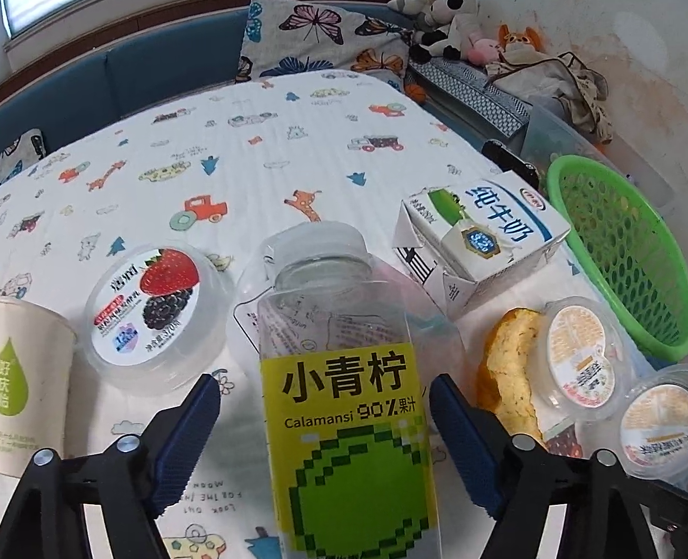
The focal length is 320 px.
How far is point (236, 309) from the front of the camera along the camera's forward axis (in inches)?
6.88

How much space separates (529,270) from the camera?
0.19 meters

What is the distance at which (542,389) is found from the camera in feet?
0.41

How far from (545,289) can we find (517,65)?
97.4 cm

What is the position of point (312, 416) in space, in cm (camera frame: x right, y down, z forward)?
(-0.9, 4.1, 9.0)

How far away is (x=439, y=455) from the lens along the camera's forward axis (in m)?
0.14

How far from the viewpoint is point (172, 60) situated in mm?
777

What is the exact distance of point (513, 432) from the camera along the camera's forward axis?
113mm

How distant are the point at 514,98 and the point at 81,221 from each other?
1.05 metres

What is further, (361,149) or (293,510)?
(361,149)

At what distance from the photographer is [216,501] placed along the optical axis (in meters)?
0.11

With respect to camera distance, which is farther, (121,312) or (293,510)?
(121,312)

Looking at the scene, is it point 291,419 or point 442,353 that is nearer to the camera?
point 291,419

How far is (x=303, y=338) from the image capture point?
0.334ft

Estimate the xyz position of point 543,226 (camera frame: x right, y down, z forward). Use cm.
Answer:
(12.6, -3.5, 17.5)

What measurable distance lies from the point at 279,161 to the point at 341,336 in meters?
0.21

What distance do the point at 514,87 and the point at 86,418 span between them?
44.57 inches
